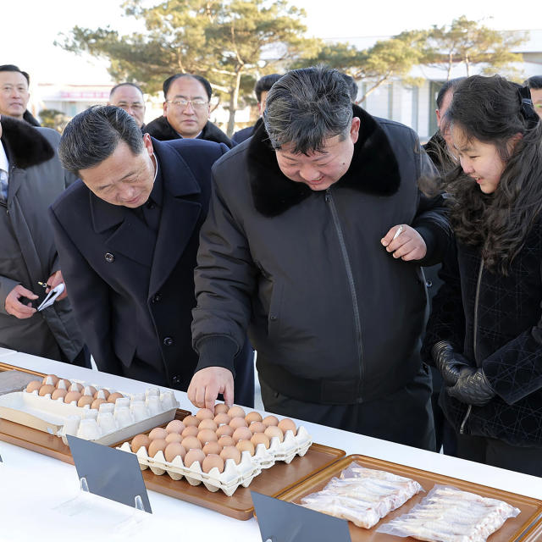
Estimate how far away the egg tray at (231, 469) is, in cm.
118.2
